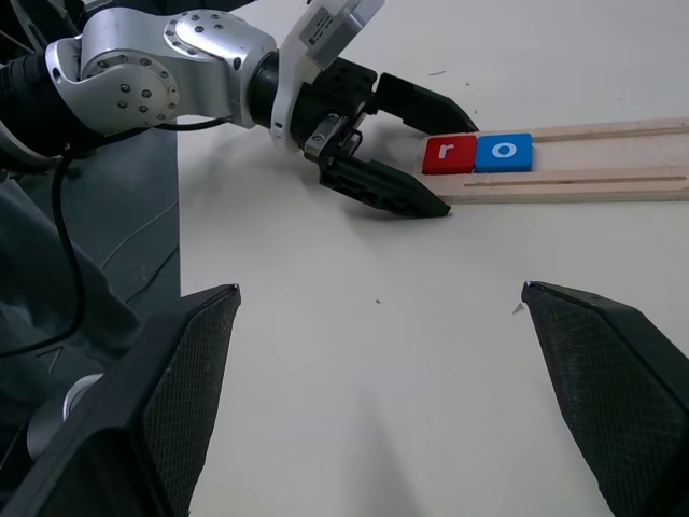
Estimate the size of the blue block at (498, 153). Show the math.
Real span ~ 3.1 cm
Edge pixels: (476, 154), (531, 152)
Span in the image = sqrt((531 - 476)**2 + (154 - 152)**2) = 55 px
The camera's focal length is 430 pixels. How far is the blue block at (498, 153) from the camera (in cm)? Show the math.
Depth = focal length * real span / span in the image = 430 * 3.1 / 55 = 24.2 cm
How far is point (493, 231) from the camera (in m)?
0.241
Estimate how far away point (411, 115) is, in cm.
28.9
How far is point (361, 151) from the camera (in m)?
0.313
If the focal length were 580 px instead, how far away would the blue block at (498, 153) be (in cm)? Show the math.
Depth = focal length * real span / span in the image = 580 * 3.1 / 55 = 32.7 cm
